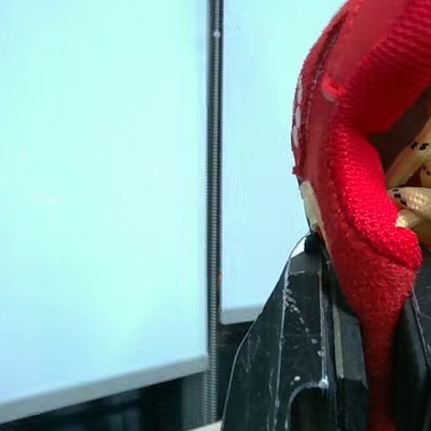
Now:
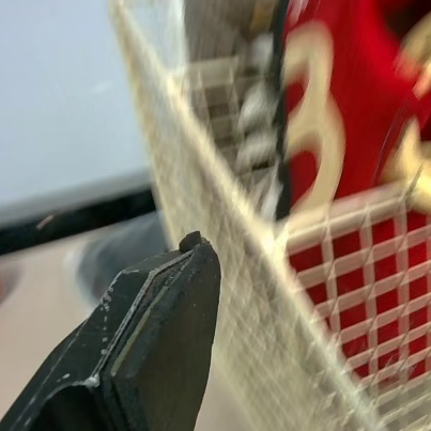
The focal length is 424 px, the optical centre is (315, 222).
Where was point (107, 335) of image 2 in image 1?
on the gripper
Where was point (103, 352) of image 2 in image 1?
on the gripper
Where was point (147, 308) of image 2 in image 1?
on the gripper
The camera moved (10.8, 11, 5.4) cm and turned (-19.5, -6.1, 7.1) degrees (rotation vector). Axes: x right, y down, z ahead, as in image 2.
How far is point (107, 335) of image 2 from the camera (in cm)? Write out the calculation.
Same point in image 1: it moves with the camera, so can't triangulate
Depth ≈ 6.0 cm
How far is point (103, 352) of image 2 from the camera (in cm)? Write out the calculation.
Same point in image 1: it moves with the camera, so can't triangulate
Depth ≈ 5.8 cm
